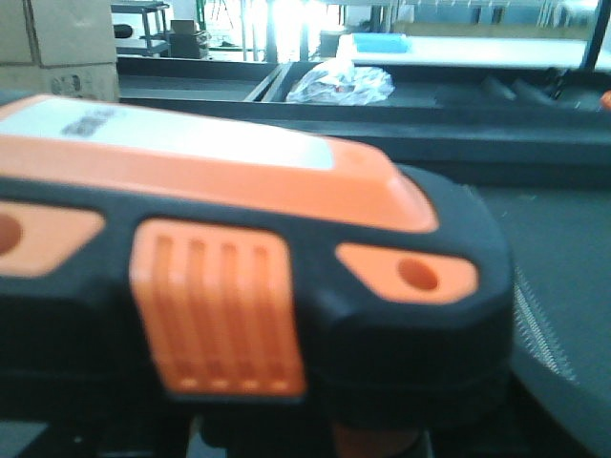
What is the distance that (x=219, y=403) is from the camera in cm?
6.7

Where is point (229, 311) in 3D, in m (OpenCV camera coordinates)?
(-0.009, 0.012, 0.060)

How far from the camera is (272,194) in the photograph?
0.072 meters

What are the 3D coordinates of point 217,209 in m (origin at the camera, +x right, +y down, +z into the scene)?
(-0.012, -0.001, 0.068)

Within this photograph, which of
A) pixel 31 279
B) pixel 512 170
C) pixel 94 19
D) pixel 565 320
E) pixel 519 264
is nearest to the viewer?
pixel 31 279

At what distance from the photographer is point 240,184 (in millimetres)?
73

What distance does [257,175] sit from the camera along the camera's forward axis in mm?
75

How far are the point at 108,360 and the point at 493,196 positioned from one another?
2.405ft

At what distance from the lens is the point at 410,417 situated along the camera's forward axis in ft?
0.215

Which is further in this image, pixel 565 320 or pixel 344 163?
pixel 565 320

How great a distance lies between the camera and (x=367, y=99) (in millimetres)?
1393

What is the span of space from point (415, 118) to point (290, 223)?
3.108 feet

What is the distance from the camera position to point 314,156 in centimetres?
8.5

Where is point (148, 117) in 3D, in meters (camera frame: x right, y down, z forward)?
(-0.030, -0.019, 0.092)

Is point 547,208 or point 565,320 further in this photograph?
point 547,208

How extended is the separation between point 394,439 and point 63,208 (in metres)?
0.066

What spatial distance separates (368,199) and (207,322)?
0.032 m

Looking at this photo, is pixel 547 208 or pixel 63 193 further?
pixel 547 208

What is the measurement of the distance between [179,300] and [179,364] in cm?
1.1

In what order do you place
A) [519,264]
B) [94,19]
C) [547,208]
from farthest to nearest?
[94,19]
[547,208]
[519,264]

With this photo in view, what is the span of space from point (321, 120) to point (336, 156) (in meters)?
0.902

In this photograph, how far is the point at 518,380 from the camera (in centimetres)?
7.9

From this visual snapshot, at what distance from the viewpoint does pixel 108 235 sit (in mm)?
61
